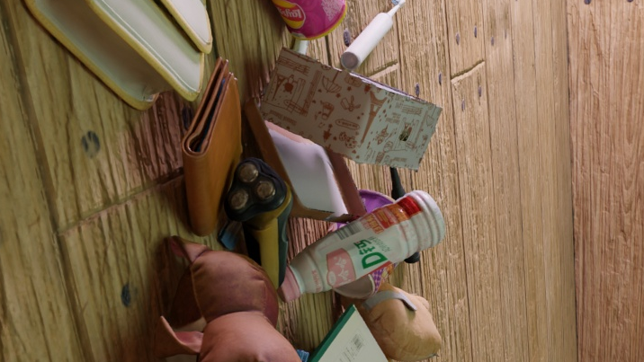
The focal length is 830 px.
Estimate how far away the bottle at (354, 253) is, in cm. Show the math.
Edges: (283, 298), (442, 215)
True size ~ 19.8 cm
Apparent size = sqrt((442 - 283)**2 + (298 - 215)**2) = 179 px
Depth = focal length * true size / apparent size = 830 * 19.8 / 179 = 91.8 cm
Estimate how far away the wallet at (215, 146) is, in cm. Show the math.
Edges: (235, 76), (188, 221)
True size ~ 13.4 cm
Apparent size = sqrt((235 - 188)**2 + (221 - 76)**2) = 152 px
Depth = focal length * true size / apparent size = 830 * 13.4 / 152 = 73.2 cm
